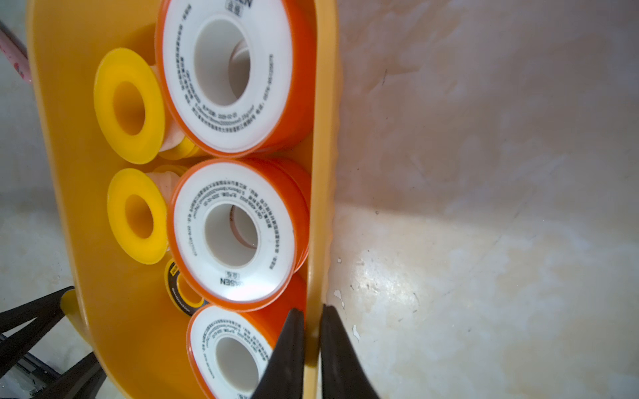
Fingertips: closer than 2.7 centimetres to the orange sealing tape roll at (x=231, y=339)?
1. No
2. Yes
1. No
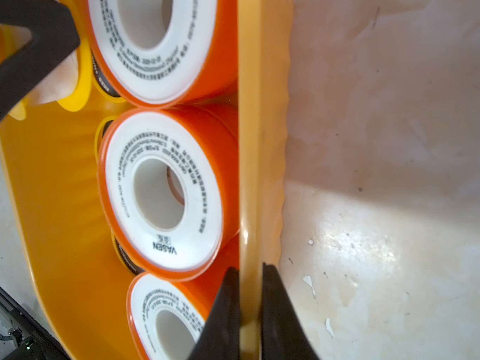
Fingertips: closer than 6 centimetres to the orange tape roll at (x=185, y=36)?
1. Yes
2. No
2. No
